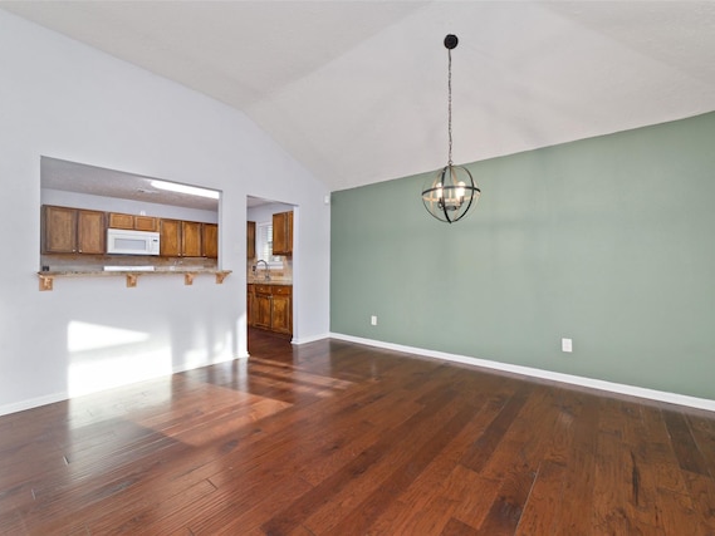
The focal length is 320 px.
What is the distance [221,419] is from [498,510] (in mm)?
1999

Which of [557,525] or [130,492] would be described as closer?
[557,525]

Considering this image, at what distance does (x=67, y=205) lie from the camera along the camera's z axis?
5.53m

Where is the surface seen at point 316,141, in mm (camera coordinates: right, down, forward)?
(-543, -1702, 4389)

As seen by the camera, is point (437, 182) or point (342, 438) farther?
point (437, 182)

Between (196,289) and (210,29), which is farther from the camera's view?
(196,289)

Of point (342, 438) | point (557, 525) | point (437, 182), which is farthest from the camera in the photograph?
point (437, 182)

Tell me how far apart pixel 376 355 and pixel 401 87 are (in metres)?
3.19

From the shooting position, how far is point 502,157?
3696 mm

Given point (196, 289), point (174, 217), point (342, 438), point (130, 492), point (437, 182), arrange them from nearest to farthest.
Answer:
point (130, 492)
point (342, 438)
point (437, 182)
point (196, 289)
point (174, 217)

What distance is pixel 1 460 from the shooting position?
6.86ft

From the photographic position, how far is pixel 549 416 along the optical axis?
8.30 feet

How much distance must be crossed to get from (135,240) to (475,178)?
5.61m

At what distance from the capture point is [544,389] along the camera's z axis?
3.06 m

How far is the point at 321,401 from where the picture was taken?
2.89 m

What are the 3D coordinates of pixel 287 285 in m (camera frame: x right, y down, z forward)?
(-1.18, 0.30, 5.58)

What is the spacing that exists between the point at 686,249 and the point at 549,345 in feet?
4.75

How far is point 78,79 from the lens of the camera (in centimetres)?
303

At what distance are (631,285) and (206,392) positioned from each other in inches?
162

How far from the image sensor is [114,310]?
331 cm

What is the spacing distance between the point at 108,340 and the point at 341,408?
2372mm

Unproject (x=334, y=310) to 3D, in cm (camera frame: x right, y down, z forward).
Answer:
(-36, 71, 544)

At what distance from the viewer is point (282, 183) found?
15.5 ft
